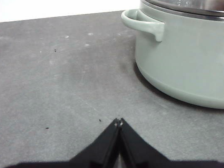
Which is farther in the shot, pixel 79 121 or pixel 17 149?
pixel 79 121

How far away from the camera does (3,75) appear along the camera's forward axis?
1.251ft

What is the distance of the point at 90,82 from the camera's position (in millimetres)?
350

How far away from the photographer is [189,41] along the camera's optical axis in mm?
217

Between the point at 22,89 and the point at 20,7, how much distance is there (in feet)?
1.420

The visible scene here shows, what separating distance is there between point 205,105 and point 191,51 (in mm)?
83

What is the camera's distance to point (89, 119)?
0.273 m

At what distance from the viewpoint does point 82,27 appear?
58.9cm

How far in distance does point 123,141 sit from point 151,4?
203mm

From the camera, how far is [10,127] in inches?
10.63

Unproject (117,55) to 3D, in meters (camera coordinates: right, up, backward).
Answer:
(0.012, 0.064, -0.428)

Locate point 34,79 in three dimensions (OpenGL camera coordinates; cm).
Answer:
(-14.7, 0.9, -36.5)

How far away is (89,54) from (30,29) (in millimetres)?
264

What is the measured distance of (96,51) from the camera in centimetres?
44.9

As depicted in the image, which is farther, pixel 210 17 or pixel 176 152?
pixel 176 152

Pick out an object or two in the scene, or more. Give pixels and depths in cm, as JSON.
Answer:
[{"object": "dark grey table", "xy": [45, 91], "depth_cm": 33.4}, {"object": "pot", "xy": [191, 65], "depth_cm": 22.9}]

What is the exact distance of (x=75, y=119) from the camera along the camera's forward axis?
0.903ft

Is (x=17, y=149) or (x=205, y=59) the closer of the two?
(x=205, y=59)
